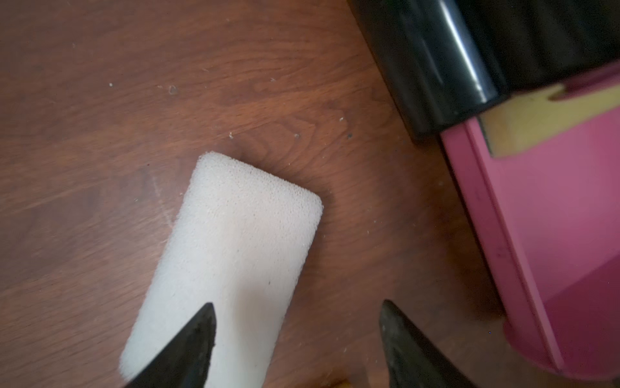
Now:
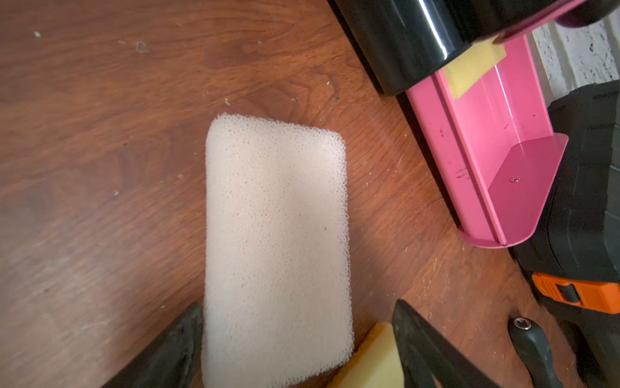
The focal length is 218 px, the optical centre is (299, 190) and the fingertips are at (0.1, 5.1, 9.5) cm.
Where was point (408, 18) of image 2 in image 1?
[438, 60]
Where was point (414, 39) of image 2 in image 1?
[441, 83]
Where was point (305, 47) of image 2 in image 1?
[322, 81]
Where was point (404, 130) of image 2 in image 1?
[440, 177]
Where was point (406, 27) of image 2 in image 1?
[434, 70]
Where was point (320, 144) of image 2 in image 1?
[294, 202]
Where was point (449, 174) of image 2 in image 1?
[486, 246]
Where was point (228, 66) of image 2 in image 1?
[238, 103]
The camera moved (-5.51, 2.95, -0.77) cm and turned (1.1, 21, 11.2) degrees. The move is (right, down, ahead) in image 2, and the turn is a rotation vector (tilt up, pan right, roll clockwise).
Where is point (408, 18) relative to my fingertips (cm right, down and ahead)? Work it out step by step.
Same point in image 1: (438, 60)
Lens distortion: small
Without the rotation = (438, 60) rotated by (-1.1, -21, -11.2) degrees = (321, 67)
Shift in x = 321 - 408 = -87 px
Pixels from centre = 321 - 299 = 22 px
Depth = (focal length * move right - pixels from centre * move ahead) / shift = (218 * (-5.51) - 22 * (-0.77)) / (-87) = (-1201.18 - (-16.94)) / (-87) = -1184.24 / (-87) = 13.6 cm
Right of the camera ≈ 6.9 cm
Down from the camera ≈ -10.0 cm
Offset = (right, down, depth) - fingertips = (6.9, -10.0, 13.6) - (0.1, 5.1, 9.5) = (6.8, -15.1, 4.1) cm
Between the fingers? no
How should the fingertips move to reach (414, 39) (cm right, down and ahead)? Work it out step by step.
Same point in image 1: (441, 83)
Lens distortion: small
Without the rotation = (441, 83) rotated by (-1.1, -21, -11.2) degrees = (327, 87)
Shift in x = 327 - 414 = -87 px
Pixels from centre = 327 - 299 = 28 px
Depth = (focal length * move right - pixels from centre * move ahead) / shift = (218 * (-5.51) - 28 * (-0.77)) / (-87) = (-1201.18 - (-21.56)) / (-87) = -1179.62 / (-87) = 13.6 cm
Right of the camera ≈ 7.3 cm
Down from the camera ≈ -8.8 cm
Offset = (right, down, depth) - fingertips = (7.3, -8.8, 13.6) - (0.1, 5.1, 9.5) = (7.2, -13.9, 4.1) cm
Between the fingers? no
